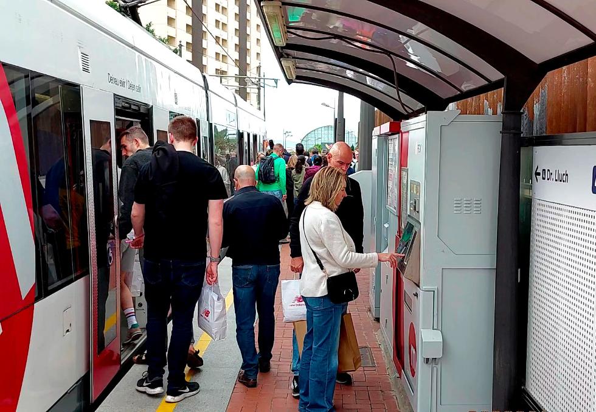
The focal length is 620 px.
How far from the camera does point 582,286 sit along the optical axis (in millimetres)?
2734

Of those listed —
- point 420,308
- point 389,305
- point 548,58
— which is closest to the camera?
point 548,58

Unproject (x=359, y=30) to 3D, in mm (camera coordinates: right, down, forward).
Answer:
(479, -1378, 4859)

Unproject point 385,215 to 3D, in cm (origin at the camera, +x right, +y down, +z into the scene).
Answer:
(89, 10, 629)

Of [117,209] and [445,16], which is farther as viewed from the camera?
[117,209]

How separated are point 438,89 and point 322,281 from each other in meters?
2.33

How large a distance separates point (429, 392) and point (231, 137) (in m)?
10.3

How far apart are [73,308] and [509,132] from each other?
2.85 metres

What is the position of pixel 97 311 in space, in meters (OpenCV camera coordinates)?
(-1.40, 0.74, 4.31)

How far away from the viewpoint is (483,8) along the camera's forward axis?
3.16m

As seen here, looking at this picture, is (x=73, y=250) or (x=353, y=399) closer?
(x=73, y=250)

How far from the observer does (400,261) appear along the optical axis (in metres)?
4.44

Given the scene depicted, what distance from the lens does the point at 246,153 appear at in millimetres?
17062

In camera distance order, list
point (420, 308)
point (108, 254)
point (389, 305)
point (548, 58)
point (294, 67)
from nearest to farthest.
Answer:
point (548, 58)
point (420, 308)
point (108, 254)
point (389, 305)
point (294, 67)

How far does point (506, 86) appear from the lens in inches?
139

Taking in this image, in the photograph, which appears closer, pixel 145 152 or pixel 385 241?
pixel 145 152

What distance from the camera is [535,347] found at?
3.38 m

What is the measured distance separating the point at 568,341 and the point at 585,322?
0.76ft

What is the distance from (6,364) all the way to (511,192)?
9.24ft

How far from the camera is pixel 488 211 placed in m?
3.80

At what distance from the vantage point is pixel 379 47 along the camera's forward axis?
5.13 metres

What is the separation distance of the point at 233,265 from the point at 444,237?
6.30 ft

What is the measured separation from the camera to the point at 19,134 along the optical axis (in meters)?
3.21
